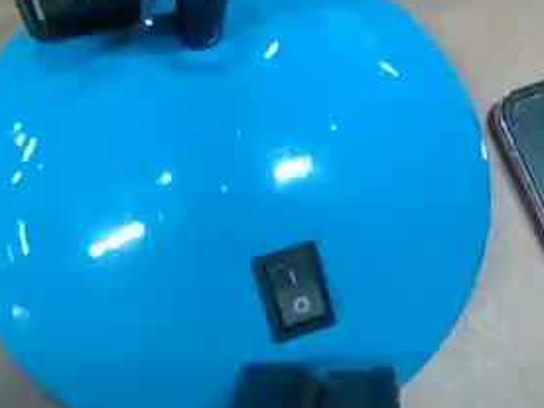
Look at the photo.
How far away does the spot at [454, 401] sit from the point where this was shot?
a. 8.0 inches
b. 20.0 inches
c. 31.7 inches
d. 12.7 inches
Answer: a. 8.0 inches
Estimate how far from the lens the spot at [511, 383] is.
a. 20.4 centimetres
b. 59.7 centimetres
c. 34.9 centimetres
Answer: a. 20.4 centimetres
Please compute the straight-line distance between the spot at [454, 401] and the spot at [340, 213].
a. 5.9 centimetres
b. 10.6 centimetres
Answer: a. 5.9 centimetres
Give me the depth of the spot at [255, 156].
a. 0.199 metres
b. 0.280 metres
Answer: a. 0.199 metres
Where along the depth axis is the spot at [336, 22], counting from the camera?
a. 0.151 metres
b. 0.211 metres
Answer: b. 0.211 metres
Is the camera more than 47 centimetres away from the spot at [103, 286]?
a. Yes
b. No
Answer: b. No
